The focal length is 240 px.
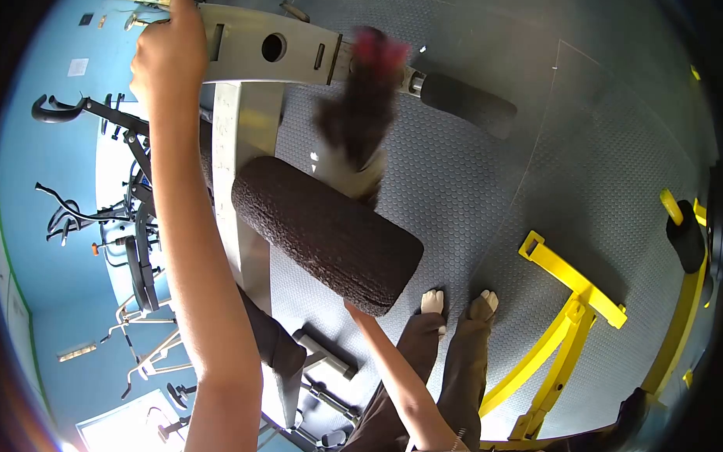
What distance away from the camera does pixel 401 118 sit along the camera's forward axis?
799 mm

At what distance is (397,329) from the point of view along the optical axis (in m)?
0.96

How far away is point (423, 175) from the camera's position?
807mm

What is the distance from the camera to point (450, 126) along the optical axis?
727 mm

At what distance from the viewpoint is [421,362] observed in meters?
0.70

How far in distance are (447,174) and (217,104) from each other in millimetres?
733

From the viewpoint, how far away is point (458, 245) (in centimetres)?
78.7

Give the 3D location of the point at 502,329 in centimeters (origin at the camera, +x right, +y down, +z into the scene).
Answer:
(54.6, 40.4, 75.2)

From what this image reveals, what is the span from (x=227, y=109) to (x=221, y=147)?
0.04 metres

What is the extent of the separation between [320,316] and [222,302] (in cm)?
110.8

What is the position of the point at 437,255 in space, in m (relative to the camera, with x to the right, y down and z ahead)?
(0.270, 0.106, 0.822)

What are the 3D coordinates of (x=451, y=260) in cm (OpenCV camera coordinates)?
(31.9, 12.5, 80.5)

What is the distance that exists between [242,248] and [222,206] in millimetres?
52

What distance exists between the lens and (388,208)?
2.874ft

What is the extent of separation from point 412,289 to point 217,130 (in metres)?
0.85

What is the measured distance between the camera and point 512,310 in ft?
2.39

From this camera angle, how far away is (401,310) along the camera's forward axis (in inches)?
36.46
